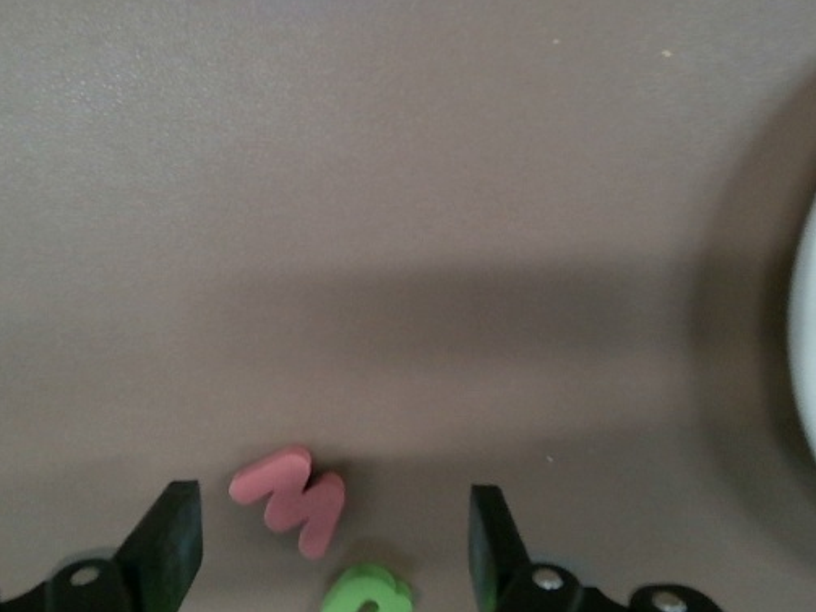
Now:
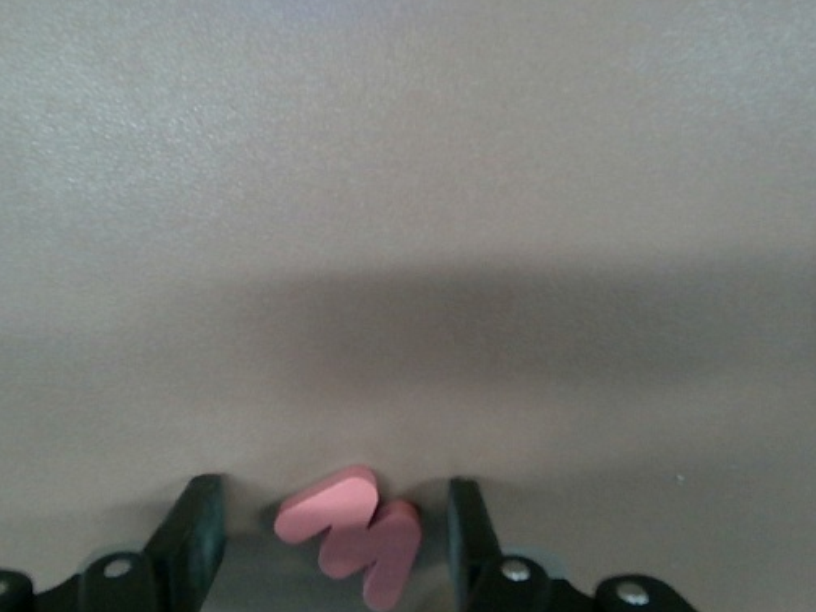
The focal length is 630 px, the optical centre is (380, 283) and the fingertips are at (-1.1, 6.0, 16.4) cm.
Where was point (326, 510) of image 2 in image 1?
[270, 478]
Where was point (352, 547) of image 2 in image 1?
[291, 508]
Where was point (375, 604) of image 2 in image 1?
[308, 553]
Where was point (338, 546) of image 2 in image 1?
[279, 506]
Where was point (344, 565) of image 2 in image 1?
[284, 522]
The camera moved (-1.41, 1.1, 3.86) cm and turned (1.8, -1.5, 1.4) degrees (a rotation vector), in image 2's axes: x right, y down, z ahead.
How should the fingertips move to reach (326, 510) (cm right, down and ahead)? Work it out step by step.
Match in image 1: (270, 478)
Lens distortion: small
With the camera's turn undone = (270, 478) rotated by (-1.8, 1.5, -1.4) degrees = (291, 502)
Parallax in x = 291 − 326 = -35 px
Pixels from centre = 291 − 380 = -89 px
Depth = (focal length × move right − pixels from centre × move ahead) ÷ parallax = (630 × (-1.41) − (-89) × 3.86) ÷ (-35) = (-888.3 − (-343.54)) ÷ (-35) = -544.76 ÷ (-35) = 15.6 cm
Right of the camera = (x − centre x) × depth ÷ focal length = (326 − 380) × 15.6 ÷ 630 = -1.3 cm
Down from the camera = (y − centre y) × depth ÷ focal length = (510 − 283) × 15.6 ÷ 630 = 5.6 cm
Offset = (right, down, depth) − fingertips = (-1.3, 5.6, 15.6) − (-1.1, 6.0, 16.4) = (-0.2, -0.4, -0.8) cm
Is that point where the fingertips would close? yes
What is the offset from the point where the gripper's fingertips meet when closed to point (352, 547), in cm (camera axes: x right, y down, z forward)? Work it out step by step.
Match in image 1: (291, 508)
Lens distortion: small
With the camera's turn undone = (291, 508) rotated by (-1.8, 1.5, -1.4) degrees = (313, 532)
Parallax in x = 313 − 352 = -39 px
Pixels from centre = 313 − 380 = -67 px
Depth = (focal length × move right − pixels from centre × move ahead) ÷ parallax = (630 × (-1.41) − (-67) × 3.86) ÷ (-39) = (-888.3 − (-258.62)) ÷ (-39) = -629.68 ÷ (-39) = 16.1 cm
Right of the camera = (x − centre x) × depth ÷ focal length = (352 − 380) × 16.1 ÷ 630 = -0.7 cm
Down from the camera = (y − centre y) × depth ÷ focal length = (547 − 283) × 16.1 ÷ 630 = 6.7 cm
Offset = (right, down, depth) − fingertips = (-0.7, 6.7, 16.1) − (-1.1, 6.0, 16.4) = (0.4, 0.7, -0.3) cm
Is that point where the fingertips would close? yes
